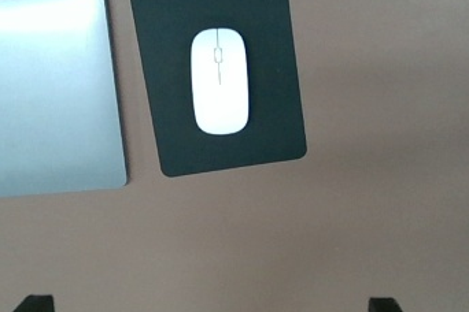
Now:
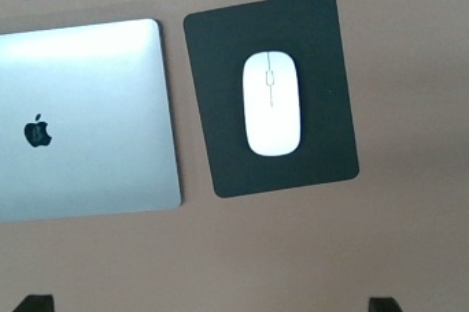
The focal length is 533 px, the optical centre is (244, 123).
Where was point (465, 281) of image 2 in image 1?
[408, 259]
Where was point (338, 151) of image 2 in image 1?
[286, 130]
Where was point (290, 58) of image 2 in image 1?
[239, 35]
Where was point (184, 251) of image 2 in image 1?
[130, 231]
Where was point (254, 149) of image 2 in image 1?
[202, 127]
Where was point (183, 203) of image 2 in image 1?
[128, 182]
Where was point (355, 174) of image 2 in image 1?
[303, 153]
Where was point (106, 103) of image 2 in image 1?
[48, 78]
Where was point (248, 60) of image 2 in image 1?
[197, 37]
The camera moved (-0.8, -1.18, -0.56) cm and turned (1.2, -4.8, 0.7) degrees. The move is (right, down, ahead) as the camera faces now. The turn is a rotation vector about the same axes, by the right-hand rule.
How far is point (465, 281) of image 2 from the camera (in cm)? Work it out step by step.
Match in image 1: (408, 259)
Lens distortion: small
Without the rotation = (408, 259) rotated by (-1.2, 4.8, -0.7) degrees = (461, 273)
Shift in y = 273 - 281 = -8 px, too small to triangulate
Estimated depth ~ 61.3 cm
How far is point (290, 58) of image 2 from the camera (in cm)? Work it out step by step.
Match in image 1: (239, 35)
Lens distortion: small
Without the rotation = (239, 35) rotated by (-1.2, 4.8, -0.7) degrees = (283, 46)
Shift in y = 46 - 58 = -12 px
Pixels from centre = 46 - 123 = -77 px
Depth = (focal length * move down - pixels from centre * move ahead) / shift = (533 * (-1.18) - (-77) * (-0.56)) / (-12) = (-628.94 - 43.12) / (-12) = -672.06 / (-12) = 56.0 cm
